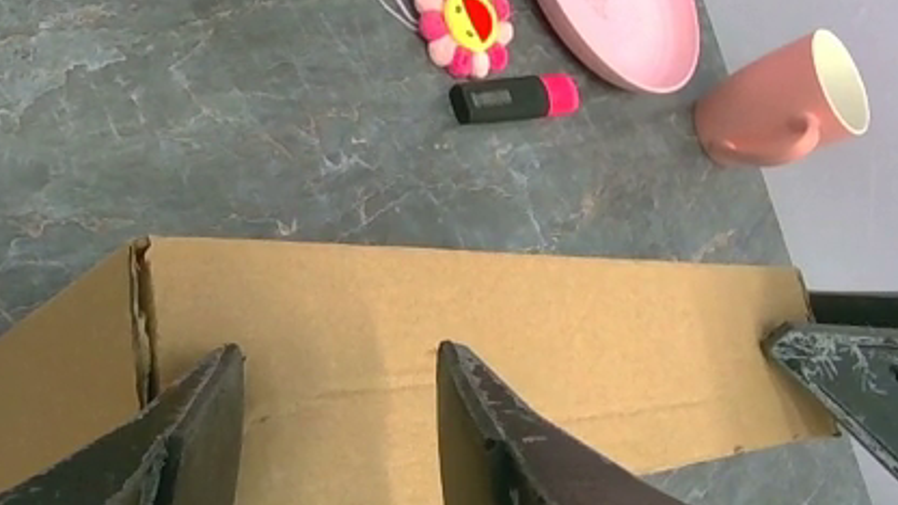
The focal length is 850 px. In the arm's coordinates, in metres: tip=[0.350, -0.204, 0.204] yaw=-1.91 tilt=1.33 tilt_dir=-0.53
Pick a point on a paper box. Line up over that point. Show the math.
Paper box: pixel (637, 352)
Where the gripper would land: (290, 379)
Gap right in the picture ≈ 0.113 m
Gap up in the picture ≈ 0.023 m
Picture right, in the arm's axes = (cos(yaw), sin(yaw)) = (cos(-1.91), sin(-1.91)) = (-0.333, -0.943)
Picture up, in the arm's axes = (-sin(yaw), cos(yaw)) = (0.943, -0.333)
Move = gap right × picture right + gap up × picture up = 0.113 × (-0.333, -0.943) + 0.023 × (0.943, -0.333) = (-0.016, -0.114) m
Goal = tip + move = (0.350, -0.204) + (-0.016, -0.114) = (0.334, -0.318) m
Distance to move = √((-0.016)² + (-0.114)²) = 0.115 m
Lined up to begin with (within 0.02 m)? 0.115 ≥ 0.02, so no
